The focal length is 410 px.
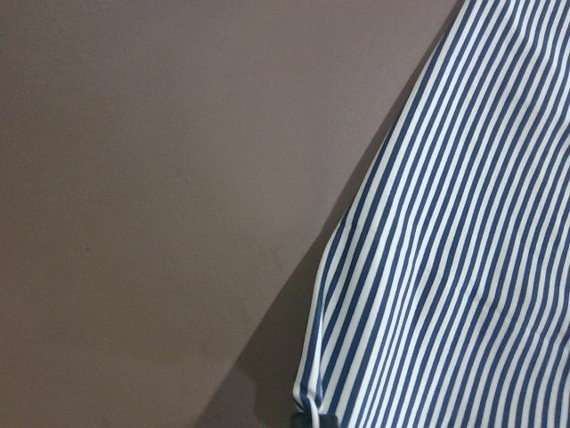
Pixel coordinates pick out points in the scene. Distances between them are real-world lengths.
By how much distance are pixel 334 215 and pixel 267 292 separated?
0.166 feet

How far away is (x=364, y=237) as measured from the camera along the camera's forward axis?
0.656ft

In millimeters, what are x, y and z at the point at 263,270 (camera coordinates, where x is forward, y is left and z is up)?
(198, 11, -26)

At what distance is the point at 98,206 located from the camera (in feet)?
0.620

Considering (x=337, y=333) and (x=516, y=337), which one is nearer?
(x=337, y=333)

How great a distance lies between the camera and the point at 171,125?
0.199 meters

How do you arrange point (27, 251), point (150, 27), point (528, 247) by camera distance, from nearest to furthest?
point (27, 251)
point (150, 27)
point (528, 247)

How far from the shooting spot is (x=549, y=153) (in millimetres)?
232

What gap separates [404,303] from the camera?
7.96 inches

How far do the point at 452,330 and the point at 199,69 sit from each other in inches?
7.15

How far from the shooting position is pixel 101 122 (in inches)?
7.62

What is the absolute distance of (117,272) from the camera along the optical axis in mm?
187

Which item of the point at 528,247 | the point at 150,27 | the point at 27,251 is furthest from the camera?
the point at 528,247

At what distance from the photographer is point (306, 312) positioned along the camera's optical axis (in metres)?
0.200

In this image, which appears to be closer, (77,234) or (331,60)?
(77,234)

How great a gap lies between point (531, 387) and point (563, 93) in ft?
0.537

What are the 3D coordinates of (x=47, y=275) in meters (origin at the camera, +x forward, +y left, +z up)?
(0.182, 0.104, -0.026)

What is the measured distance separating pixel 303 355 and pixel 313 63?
144mm

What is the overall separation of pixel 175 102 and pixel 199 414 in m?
0.146

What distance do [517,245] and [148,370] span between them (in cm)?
19.7

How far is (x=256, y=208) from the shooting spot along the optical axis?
0.202 meters

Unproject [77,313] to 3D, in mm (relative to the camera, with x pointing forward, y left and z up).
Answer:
(182, 91, -43)
